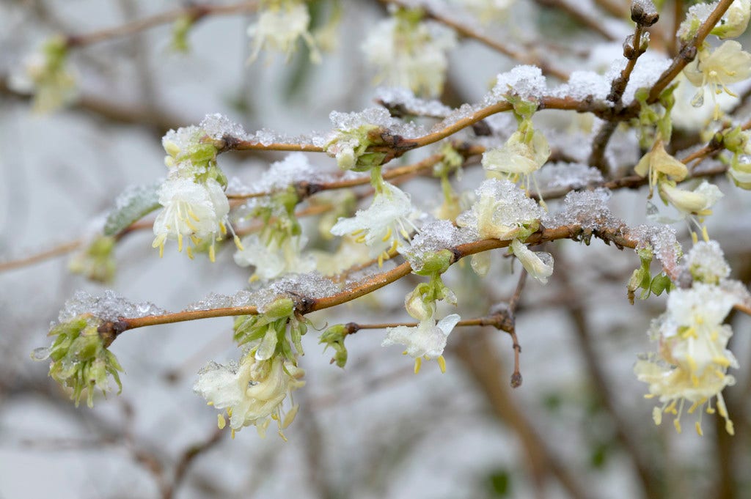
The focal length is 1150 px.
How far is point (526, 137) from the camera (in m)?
0.197
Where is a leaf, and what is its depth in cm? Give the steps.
Position in the image: (131, 208)
Endpoints: (104, 230), (160, 184)
Size in pixels = √((160 − 104)² + (230 − 184)²) = 72 px
Actual size ≈ 1.5 cm
Depth = focal length × actual size ÷ size in pixels = 1150 × 1.5 ÷ 72 = 24.0 cm
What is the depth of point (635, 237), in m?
0.184
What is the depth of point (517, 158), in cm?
19.6
